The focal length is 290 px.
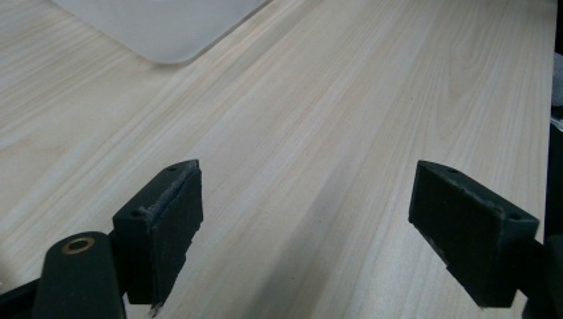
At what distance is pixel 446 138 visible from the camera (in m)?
0.185

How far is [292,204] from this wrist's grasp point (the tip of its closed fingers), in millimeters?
37

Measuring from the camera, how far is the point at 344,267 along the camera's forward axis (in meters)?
0.135

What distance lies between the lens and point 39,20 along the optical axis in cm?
18.4

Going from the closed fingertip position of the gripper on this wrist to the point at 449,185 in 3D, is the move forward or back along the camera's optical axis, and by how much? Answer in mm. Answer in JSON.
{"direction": "back", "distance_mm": 36}

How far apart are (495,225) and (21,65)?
23.2 cm

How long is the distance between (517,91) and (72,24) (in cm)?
32.2

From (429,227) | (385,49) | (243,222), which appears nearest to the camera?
(429,227)

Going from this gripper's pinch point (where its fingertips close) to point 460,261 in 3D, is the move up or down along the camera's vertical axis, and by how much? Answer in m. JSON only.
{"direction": "down", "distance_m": 0.019}

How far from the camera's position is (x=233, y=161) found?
15.4cm

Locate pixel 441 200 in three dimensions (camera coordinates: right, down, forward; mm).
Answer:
(45, 11, 80)

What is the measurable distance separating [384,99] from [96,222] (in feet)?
0.592

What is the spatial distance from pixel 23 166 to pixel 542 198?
28.2 centimetres

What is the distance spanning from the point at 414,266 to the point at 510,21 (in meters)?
0.273

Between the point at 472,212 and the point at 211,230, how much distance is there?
0.104 metres

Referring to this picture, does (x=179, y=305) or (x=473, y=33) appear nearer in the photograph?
(x=179, y=305)

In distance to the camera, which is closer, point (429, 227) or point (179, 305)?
point (429, 227)

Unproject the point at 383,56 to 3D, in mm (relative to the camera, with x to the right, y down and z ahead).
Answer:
(77, -78, 217)

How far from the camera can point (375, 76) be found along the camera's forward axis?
8.06 inches

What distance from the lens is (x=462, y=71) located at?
0.223m

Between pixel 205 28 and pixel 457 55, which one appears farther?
pixel 457 55

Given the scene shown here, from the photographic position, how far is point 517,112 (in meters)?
0.209

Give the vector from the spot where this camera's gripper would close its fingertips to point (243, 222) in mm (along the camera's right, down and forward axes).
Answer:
(-28, 23, 25)

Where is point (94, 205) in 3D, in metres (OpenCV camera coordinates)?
(-0.086, 0.021, 0.132)

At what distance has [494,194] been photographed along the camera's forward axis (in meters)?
0.072

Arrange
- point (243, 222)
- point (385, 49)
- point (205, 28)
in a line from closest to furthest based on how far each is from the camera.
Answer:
point (243, 222), point (205, 28), point (385, 49)

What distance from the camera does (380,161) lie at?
6.63 inches
